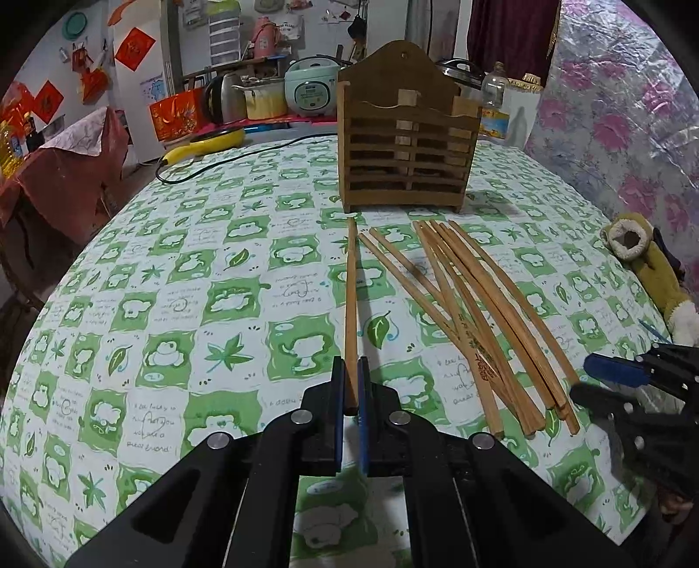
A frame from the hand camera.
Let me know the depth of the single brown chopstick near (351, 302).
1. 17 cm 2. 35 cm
1
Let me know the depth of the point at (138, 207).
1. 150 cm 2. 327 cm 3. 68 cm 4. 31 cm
4
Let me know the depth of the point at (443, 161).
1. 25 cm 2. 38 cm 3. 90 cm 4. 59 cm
1
